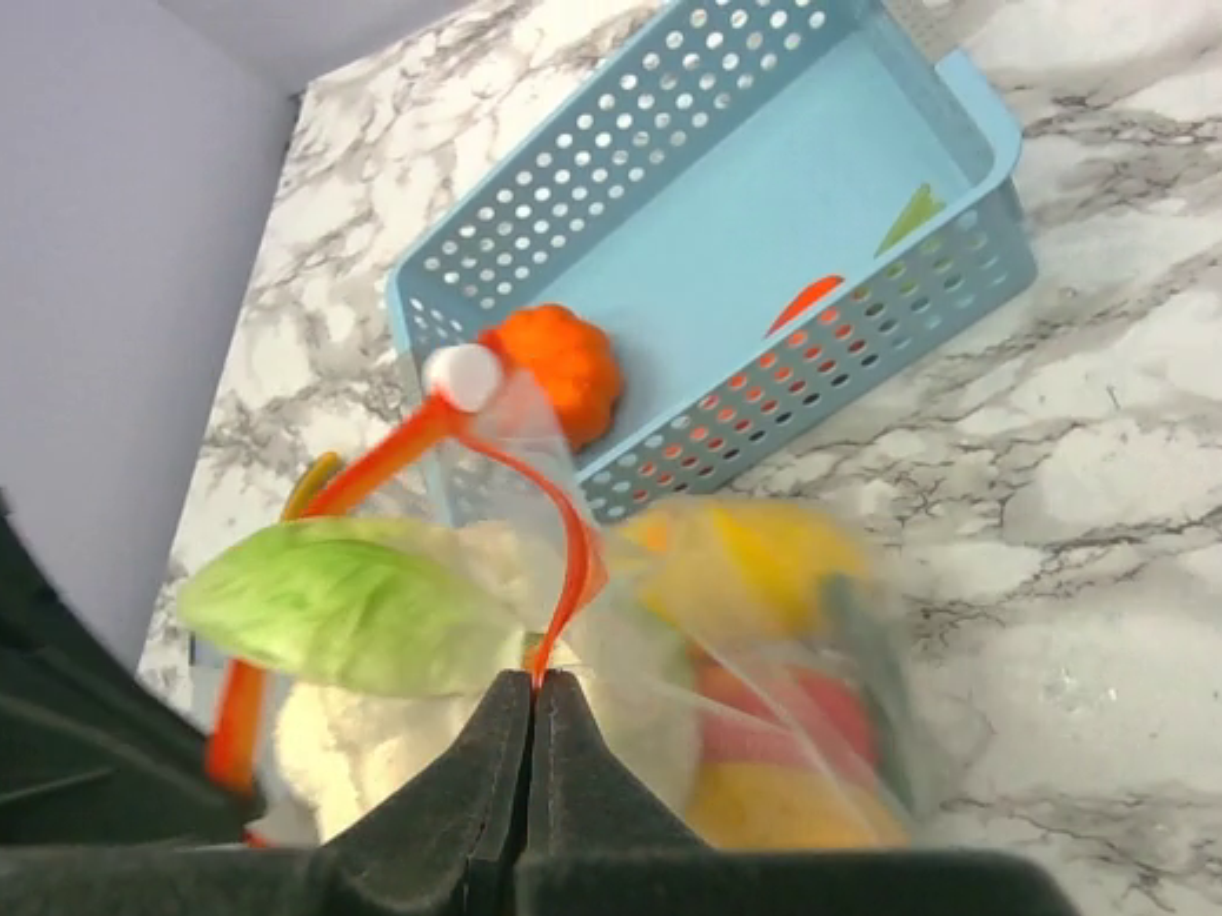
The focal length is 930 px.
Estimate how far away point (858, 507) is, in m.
0.415
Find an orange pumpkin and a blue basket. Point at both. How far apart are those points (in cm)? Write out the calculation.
Orange pumpkin: at (563, 352), depth: about 48.0 cm
Blue basket: at (738, 163), depth: about 50.4 cm
Gap in the image plane: about 14.5 cm
Depth gap = 50.4 - 48.0 = 2.4 cm
Total distance = sqrt(gap in the image plane^2 + depth gap^2) = sqrt(14.5^2 + 2.4^2) = 14.7 cm
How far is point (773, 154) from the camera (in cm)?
49.1
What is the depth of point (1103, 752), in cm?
33.4
